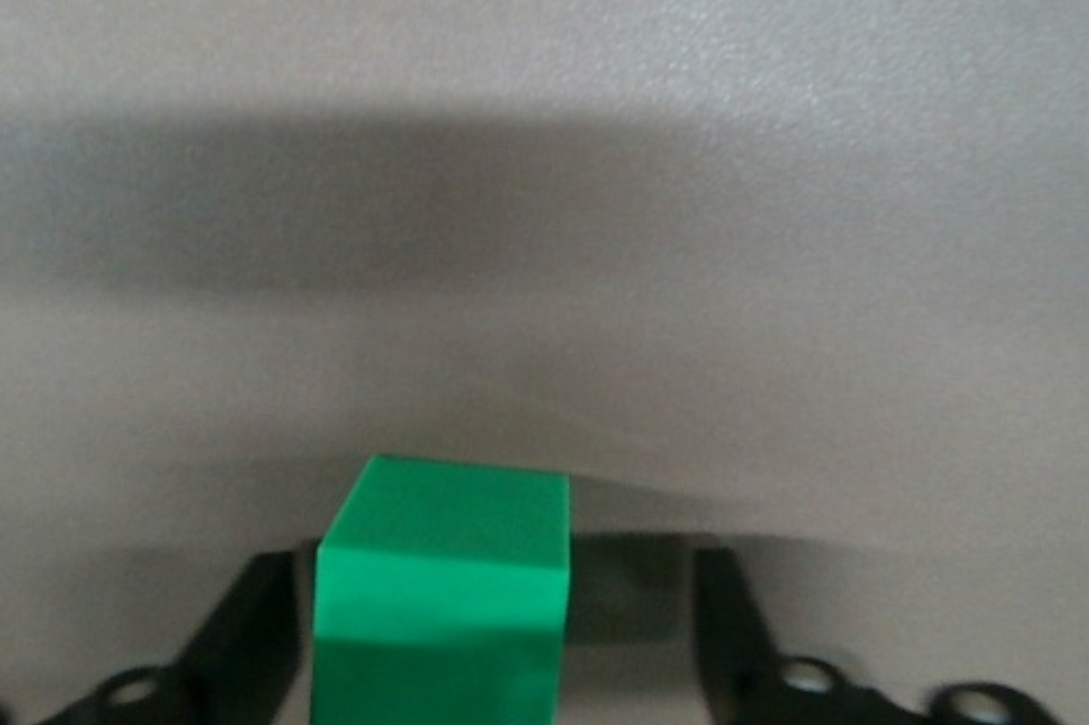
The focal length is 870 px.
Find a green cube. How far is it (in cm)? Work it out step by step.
Location: (439, 640)
Edge pixels: (314, 610), (565, 635)
Size in the image = √((565 - 314)² + (635 - 610)²) = 252 px
Actual size ≈ 3.5 cm
Distance = focal length · actual size / size in the image = 870 · 3.5 / 252 = 12.1 cm
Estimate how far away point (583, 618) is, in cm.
15.8
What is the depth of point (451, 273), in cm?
14.8
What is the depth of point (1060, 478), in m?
0.153
